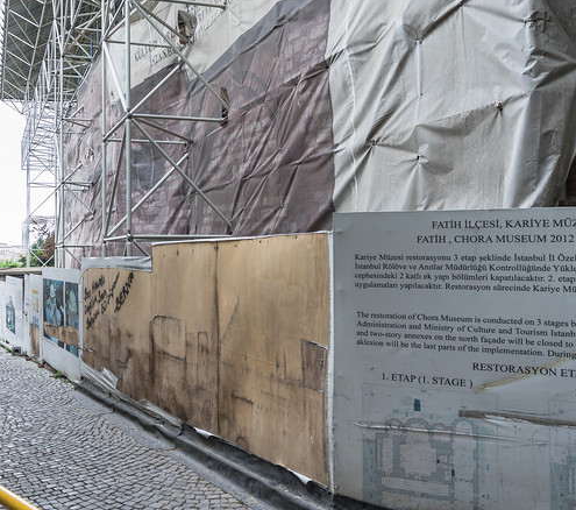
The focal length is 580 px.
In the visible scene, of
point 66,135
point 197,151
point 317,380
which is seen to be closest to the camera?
point 317,380

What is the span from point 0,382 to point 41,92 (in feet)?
61.4

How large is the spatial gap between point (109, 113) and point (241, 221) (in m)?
8.76

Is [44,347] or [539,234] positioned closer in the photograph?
[539,234]

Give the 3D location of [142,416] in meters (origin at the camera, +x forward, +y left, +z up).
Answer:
(8.67, 2.12, -2.34)

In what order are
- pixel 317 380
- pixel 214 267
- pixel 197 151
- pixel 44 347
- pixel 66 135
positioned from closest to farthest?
1. pixel 317 380
2. pixel 214 267
3. pixel 197 151
4. pixel 44 347
5. pixel 66 135

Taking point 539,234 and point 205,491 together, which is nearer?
point 539,234

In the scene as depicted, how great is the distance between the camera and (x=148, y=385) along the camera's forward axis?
8713 millimetres

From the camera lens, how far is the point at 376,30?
20.8 ft

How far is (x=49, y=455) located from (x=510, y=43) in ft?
22.5

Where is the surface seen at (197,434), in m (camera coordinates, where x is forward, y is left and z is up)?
(7.24, 1.11, -2.19)

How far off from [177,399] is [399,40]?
17.2 ft

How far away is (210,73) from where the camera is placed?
1103 cm

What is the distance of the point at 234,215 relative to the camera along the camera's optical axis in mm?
9683

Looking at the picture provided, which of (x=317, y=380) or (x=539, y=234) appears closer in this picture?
(x=539, y=234)

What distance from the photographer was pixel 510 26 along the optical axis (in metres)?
4.80

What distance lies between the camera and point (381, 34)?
6266 millimetres

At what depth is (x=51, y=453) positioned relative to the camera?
738 cm

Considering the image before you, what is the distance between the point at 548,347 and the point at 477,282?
2.14 feet

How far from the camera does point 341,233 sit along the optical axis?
480 cm

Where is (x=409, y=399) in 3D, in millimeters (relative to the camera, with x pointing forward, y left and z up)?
(4531, -936, -1112)

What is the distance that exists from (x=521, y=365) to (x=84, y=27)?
633 inches

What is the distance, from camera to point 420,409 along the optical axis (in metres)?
4.49
